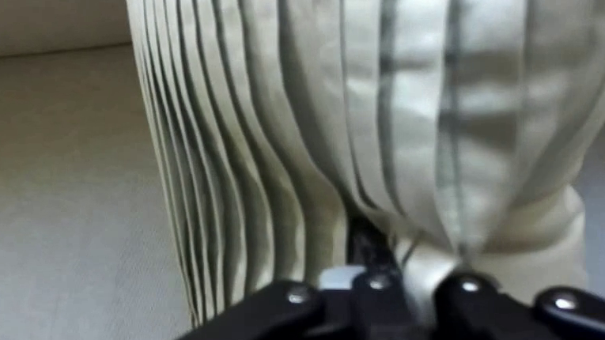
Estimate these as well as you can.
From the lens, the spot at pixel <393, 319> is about 107 mm away.
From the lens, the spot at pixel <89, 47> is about 615 mm away.
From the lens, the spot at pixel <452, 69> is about 124 mm away.
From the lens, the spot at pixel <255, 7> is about 138 mm away.
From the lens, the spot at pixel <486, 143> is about 129 mm away.
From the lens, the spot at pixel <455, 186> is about 132 mm away.
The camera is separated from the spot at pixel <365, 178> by 140 mm.
